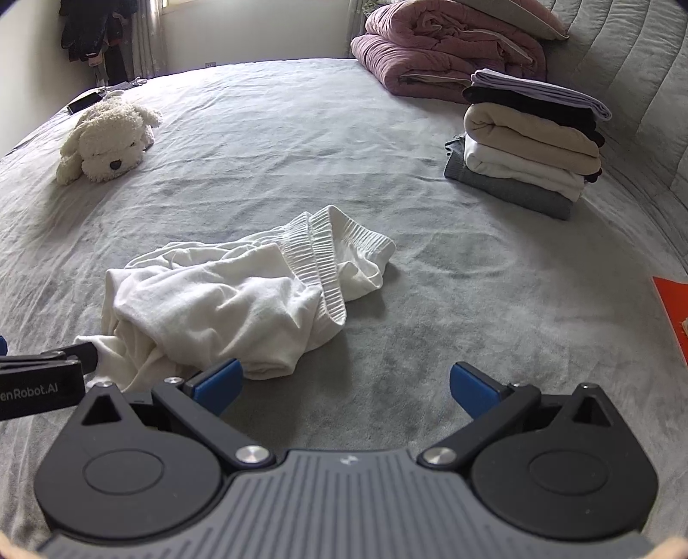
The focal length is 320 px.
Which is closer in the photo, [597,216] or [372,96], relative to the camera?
[597,216]

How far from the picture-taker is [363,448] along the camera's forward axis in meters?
0.180

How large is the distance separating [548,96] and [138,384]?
48.1 centimetres

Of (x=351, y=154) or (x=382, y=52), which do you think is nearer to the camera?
(x=351, y=154)

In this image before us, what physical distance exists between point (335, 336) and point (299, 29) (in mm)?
2413

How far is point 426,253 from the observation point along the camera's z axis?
308mm

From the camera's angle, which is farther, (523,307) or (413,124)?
(413,124)

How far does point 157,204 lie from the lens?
34.8cm

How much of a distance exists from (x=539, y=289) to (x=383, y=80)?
0.713 m

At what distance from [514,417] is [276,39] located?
2545 mm

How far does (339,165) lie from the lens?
42.2 cm

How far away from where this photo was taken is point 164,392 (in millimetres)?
73

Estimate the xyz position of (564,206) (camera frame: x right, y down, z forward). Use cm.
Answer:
(30.6, -11.1, 36.3)

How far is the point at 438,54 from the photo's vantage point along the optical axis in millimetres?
670

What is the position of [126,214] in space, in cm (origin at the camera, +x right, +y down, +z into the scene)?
(-28.1, -9.0, 33.1)

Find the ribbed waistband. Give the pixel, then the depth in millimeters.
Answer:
[318, 254], 261 millimeters

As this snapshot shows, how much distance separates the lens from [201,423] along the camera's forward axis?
2.49 inches

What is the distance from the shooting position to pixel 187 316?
0.167 meters

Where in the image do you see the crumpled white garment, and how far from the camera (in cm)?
[241, 296], 19.9 cm
